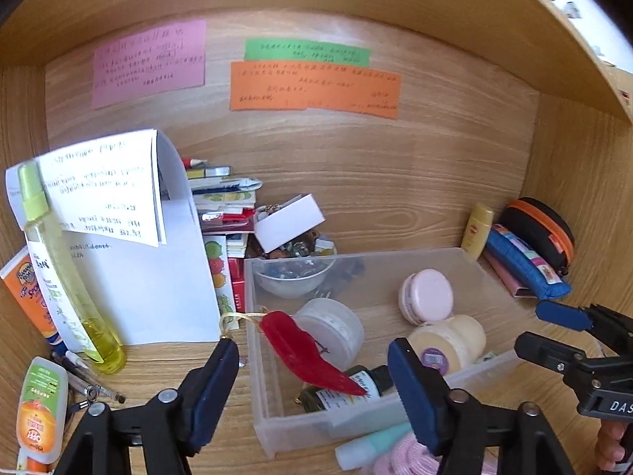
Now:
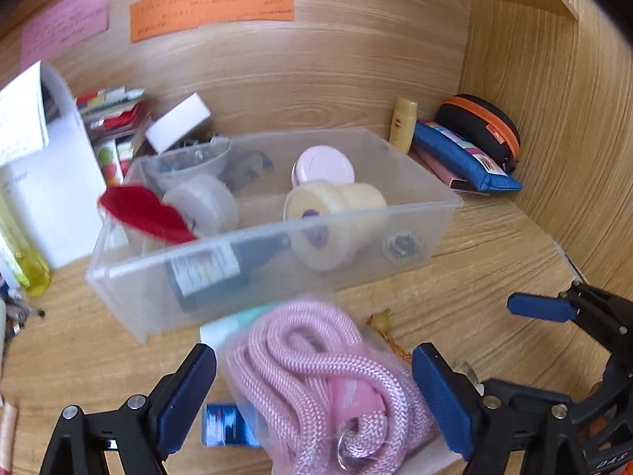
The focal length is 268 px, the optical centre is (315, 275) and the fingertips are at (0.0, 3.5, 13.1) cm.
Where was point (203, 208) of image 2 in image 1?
[341, 340]
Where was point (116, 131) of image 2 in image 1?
[230, 227]
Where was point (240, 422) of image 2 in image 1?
out of view
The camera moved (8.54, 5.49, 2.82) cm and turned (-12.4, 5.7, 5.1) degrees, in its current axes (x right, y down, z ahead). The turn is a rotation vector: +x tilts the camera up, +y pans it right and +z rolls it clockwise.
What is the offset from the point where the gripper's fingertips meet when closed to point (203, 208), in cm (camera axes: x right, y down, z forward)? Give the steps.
Same point in image 1: (341, 340)
Lens distortion: too large to triangulate
Estimated depth ≈ 18.2 cm
Right of the camera ≈ -8.3 cm
Down from the camera ≈ -5.0 cm
From the fingertips = (right, down, depth) - fingertips = (-8.3, -5.0, 18.2) - (0.0, 3.5, 13.1) = (-8.3, -8.5, 5.1) cm
Is that point where the fingertips would close? no
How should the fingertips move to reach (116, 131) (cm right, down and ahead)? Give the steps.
Same point in image 1: (230, 227)
Lens distortion: too large to triangulate
Estimated depth ≈ 17.1 cm
Right of the camera ≈ -18.6 cm
Down from the camera ≈ -13.5 cm
From the fingertips = (right, down, depth) - fingertips = (-18.6, -13.5, 17.1) - (0.0, 3.5, 13.1) = (-18.6, -17.0, 4.0) cm
Is that point where the fingertips would close? no
